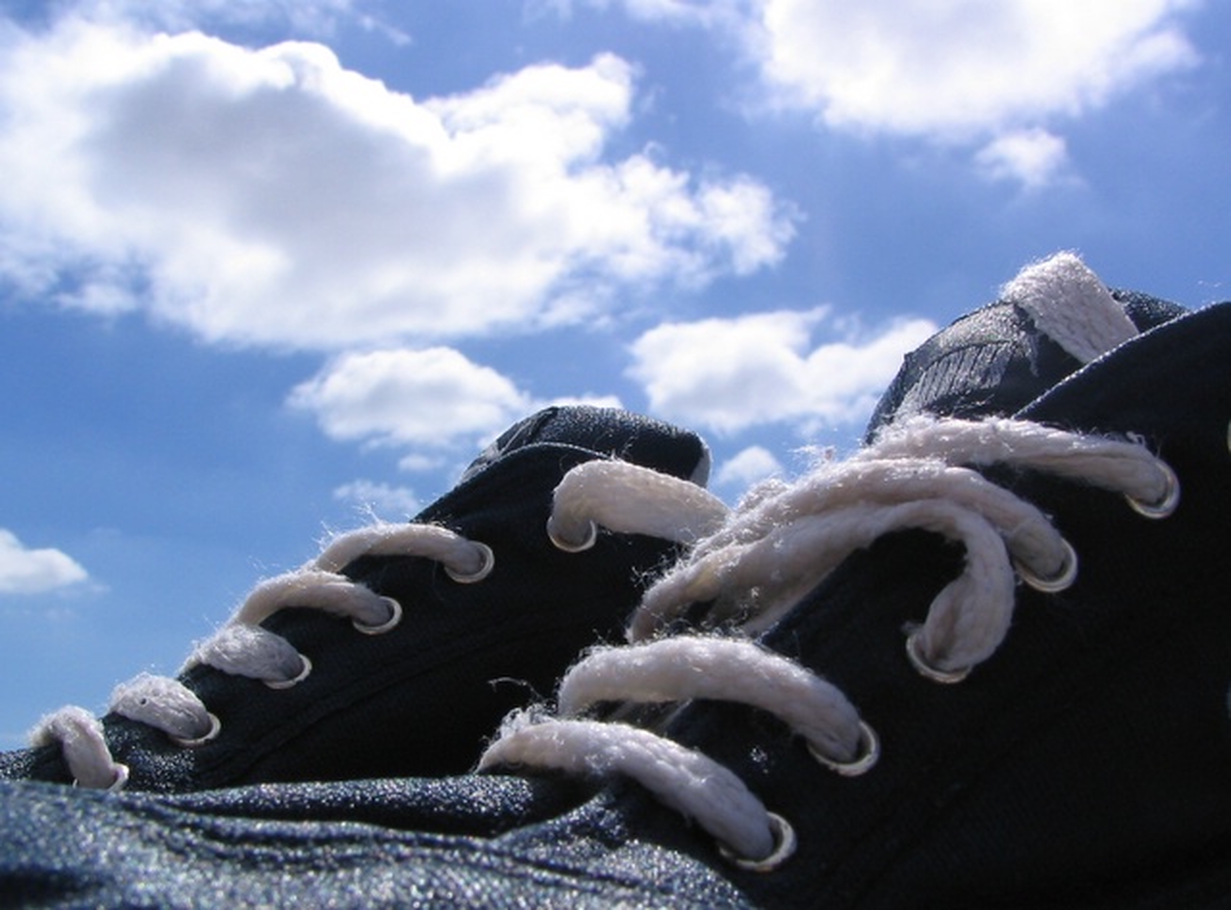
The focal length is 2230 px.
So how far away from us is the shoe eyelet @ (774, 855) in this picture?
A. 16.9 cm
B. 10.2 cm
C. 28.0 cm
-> C.
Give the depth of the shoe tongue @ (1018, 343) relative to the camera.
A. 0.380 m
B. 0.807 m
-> A.
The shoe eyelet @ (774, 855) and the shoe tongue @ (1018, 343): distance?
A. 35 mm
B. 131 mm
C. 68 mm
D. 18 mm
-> B.
